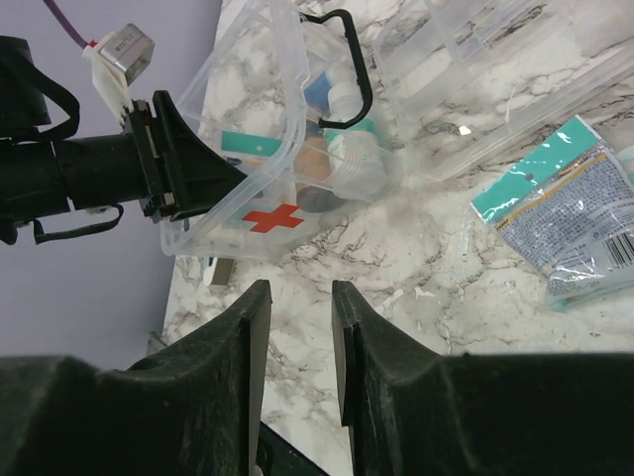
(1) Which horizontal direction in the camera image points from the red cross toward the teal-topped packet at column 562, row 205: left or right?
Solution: right
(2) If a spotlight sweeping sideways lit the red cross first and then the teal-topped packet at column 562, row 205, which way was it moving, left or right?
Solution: right
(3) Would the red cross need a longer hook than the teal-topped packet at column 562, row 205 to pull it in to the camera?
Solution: yes
